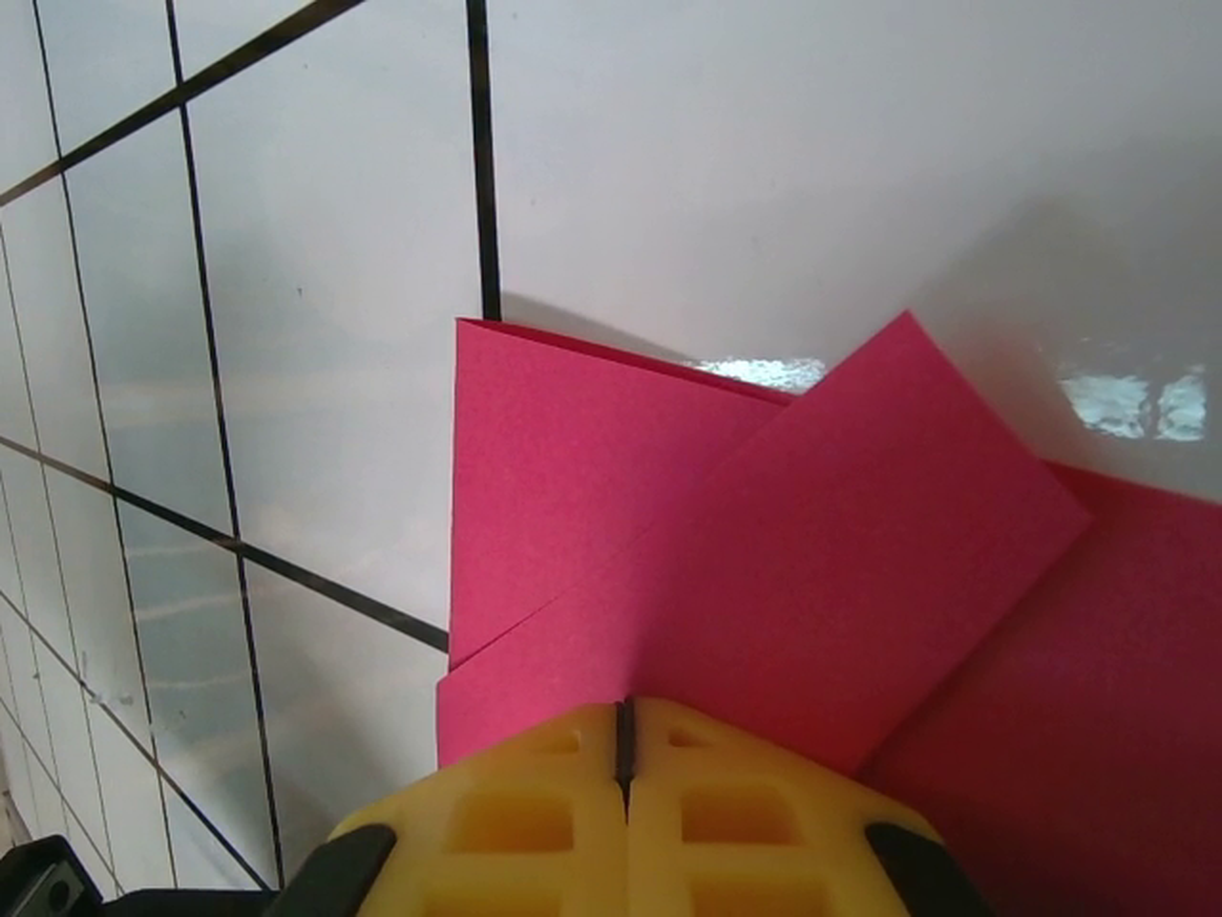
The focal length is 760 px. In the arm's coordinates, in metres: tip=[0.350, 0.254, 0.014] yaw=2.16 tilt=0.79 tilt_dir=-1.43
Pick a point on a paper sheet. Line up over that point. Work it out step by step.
Paper sheet: pixel (575, 497)
Spot straight below the gripper: (643, 735)
Gap right in the image ≈ -0.006 m
Gap up in the image ≈ 0.031 m
Image right, in the arm's axes = (cos(yaw), sin(yaw)) = (cos(2.16), sin(2.16)) = (-0.556, 0.831)
Image up, in the arm's axes = (-sin(yaw), cos(yaw)) = (-0.831, -0.556)
Move = gap right * image right + gap up * image up = -0.006 * (-0.556, 0.831) + 0.031 * (-0.831, -0.556) = (-0.022, -0.022) m
New position = tip + move = (0.350, 0.254) + (-0.022, -0.022) = (0.328, 0.232) m
Length of the move = sqrt((-0.022)^2 + (-0.022)^2) = 0.031 m
Already lined up (within 0.02 m)? 0.031 >= 0.02, so no
